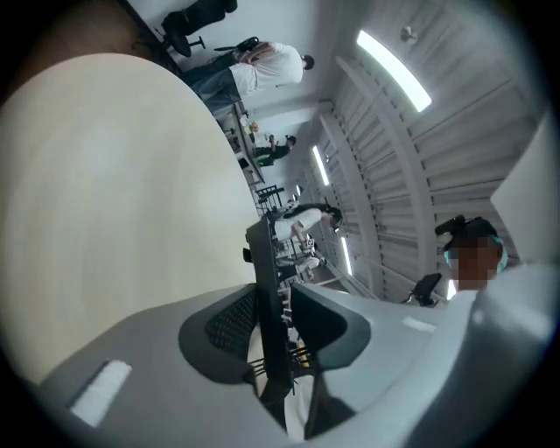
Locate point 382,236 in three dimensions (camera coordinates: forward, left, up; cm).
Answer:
(247.1, -232.3, -32.8)

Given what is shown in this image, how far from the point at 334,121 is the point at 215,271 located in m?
3.900

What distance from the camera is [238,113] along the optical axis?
49.53 inches

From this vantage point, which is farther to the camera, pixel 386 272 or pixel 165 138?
pixel 386 272

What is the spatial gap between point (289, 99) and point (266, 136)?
1199 mm

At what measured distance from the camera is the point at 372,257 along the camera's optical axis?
2657 millimetres

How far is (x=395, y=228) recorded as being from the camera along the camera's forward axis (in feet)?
6.602

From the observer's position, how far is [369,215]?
265.1cm

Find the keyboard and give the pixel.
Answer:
(265, 262)

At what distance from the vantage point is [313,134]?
383.6cm

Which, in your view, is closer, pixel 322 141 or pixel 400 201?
pixel 400 201

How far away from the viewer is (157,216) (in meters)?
0.157

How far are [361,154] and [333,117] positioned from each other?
4.242ft

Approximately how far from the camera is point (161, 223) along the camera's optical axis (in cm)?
16.3

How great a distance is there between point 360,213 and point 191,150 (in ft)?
10.436

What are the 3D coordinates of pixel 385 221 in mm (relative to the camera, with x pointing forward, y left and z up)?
(2279, -2208, 2)

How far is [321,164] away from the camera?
11.077 feet

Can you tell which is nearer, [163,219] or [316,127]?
[163,219]
